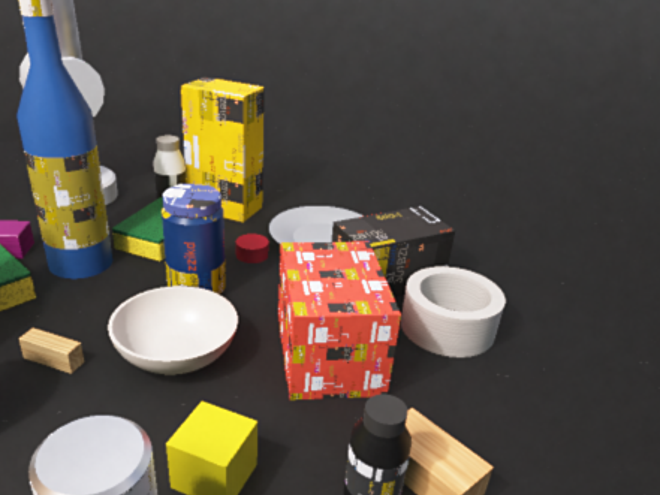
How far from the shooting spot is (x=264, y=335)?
62.3 cm

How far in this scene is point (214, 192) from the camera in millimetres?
641

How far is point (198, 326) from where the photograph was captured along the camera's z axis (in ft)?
2.02

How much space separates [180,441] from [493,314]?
1.111ft

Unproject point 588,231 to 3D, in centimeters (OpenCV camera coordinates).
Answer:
(38.4, -2.3, 91.1)

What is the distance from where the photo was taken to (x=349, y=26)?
241.5 cm

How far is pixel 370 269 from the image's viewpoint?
572 mm

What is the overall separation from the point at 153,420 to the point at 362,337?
7.79 inches

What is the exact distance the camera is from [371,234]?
682 mm

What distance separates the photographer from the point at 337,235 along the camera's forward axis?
70.0 cm

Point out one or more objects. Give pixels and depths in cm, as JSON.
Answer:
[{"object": "block", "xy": [213, 455], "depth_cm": 41.4}, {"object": "jar", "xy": [193, 237], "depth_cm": 62.0}, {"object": "box", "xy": [225, 142], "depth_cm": 80.6}]

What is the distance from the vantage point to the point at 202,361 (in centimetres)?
53.1

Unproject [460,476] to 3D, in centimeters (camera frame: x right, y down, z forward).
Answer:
(9.8, 17.2, 44.0)

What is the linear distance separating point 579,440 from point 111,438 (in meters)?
0.40
